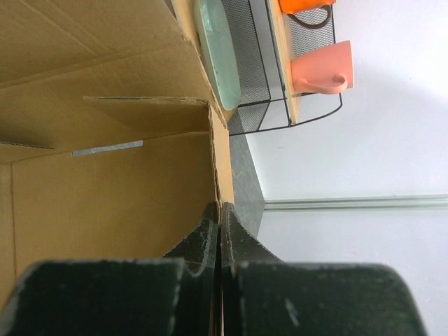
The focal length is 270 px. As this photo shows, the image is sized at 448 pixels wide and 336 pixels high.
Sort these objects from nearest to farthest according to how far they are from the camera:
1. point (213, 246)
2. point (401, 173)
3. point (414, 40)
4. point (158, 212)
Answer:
1. point (213, 246)
2. point (158, 212)
3. point (414, 40)
4. point (401, 173)

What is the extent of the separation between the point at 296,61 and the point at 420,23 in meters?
0.264

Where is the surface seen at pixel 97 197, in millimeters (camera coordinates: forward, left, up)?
(184, 85, -20)

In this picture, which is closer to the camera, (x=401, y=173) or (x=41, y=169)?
(x=41, y=169)

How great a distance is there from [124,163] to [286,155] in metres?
0.666

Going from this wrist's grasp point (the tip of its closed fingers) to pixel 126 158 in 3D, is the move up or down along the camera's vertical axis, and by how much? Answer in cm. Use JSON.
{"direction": "up", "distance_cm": 2.8}

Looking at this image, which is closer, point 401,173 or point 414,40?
point 414,40

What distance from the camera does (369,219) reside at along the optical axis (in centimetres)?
76.2

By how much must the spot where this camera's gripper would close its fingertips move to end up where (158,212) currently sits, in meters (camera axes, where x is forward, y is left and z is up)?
(0.021, 0.038, -0.006)

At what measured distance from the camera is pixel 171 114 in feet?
0.495

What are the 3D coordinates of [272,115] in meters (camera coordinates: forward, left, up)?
(0.738, -0.133, 0.142)

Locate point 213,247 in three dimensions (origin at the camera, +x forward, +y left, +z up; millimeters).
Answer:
(86, 3, -25)

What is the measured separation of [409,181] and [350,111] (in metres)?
0.267

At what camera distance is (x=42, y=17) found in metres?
0.097

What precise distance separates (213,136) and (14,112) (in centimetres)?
11.8

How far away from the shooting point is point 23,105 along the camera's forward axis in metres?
0.148

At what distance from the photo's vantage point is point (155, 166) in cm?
17.6

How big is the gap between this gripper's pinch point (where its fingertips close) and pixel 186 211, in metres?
0.025

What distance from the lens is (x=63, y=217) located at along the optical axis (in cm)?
18.9

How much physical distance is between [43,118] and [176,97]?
0.084 metres

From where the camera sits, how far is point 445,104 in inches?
23.59

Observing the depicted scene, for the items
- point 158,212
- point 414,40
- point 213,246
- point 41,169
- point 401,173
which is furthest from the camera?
point 401,173

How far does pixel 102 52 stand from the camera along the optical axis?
113 millimetres

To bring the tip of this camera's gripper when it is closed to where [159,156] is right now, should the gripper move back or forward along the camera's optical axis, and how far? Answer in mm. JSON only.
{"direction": "forward", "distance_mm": 27}

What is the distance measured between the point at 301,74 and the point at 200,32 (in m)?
0.196

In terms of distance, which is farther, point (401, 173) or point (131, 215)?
point (401, 173)

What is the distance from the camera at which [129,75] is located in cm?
12.8
